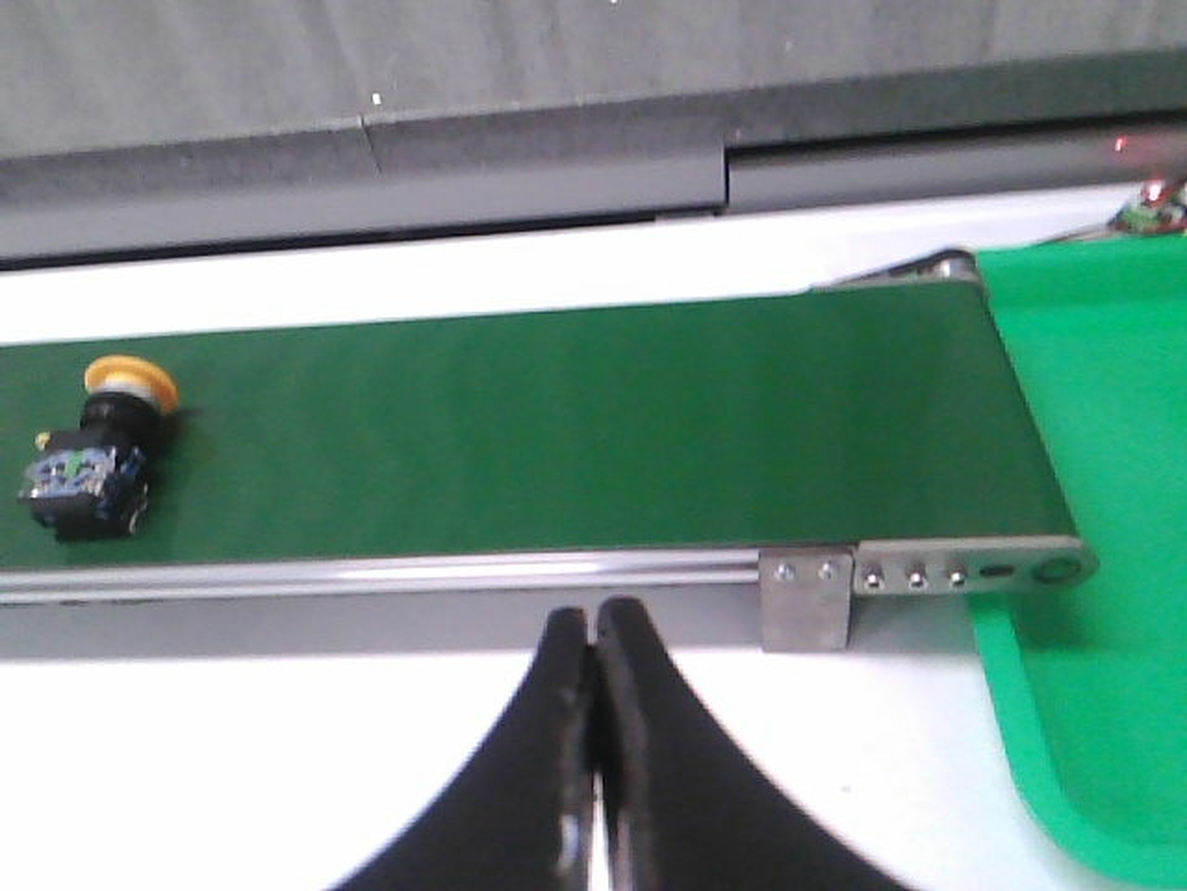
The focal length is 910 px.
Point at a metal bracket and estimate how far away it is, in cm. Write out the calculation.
Position in the image: (805, 583)
Edge pixels: (761, 599), (850, 599)
Span in pixels = 850 - 761 = 89 px
Real span ≈ 3.2 cm
Depth = focal length · real span / span in pixels = 910 · 3.2 / 89 = 32.7 cm
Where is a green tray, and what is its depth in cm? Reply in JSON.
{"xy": [1085, 663], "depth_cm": 34.3}
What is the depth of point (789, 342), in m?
0.393
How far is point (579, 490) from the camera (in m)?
0.352
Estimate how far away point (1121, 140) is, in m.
0.535
